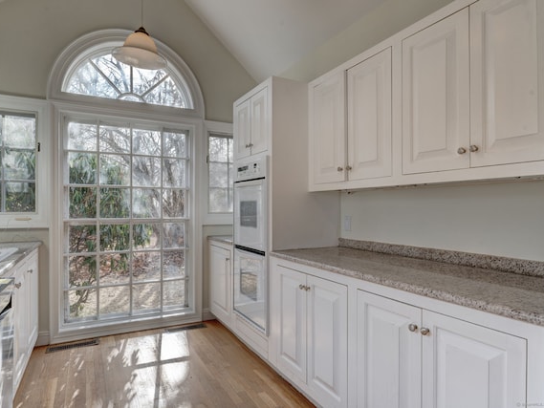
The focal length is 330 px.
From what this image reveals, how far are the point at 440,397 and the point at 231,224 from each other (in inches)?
105

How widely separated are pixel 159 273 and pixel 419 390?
8.81ft

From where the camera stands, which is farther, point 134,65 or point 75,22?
point 75,22

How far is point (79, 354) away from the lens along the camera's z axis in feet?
8.72

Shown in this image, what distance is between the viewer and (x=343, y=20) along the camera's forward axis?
253 cm

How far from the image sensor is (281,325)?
222cm

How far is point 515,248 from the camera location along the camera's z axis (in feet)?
5.17

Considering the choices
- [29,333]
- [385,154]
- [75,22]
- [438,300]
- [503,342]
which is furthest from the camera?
[75,22]

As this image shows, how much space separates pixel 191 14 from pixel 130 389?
3453 millimetres

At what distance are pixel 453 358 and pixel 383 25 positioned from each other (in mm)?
2062

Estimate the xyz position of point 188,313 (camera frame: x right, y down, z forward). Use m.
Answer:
(-0.88, 1.16, 3.42)

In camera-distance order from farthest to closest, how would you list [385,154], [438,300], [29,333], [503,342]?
[29,333], [385,154], [438,300], [503,342]

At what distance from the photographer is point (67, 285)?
117 inches

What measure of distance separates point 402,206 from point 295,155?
826 millimetres

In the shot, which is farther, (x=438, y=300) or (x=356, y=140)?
(x=356, y=140)

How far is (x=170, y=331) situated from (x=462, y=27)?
3225mm

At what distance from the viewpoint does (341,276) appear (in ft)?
5.60

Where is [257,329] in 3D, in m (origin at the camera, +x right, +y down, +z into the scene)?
(-0.11, 0.96, 2.50)

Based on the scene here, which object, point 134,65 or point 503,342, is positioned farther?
point 134,65

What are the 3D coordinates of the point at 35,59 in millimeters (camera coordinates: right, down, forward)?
(-2054, -1255, 2779)

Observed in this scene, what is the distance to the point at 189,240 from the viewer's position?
3485mm

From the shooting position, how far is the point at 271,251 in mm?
2337

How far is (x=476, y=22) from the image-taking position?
4.66 ft
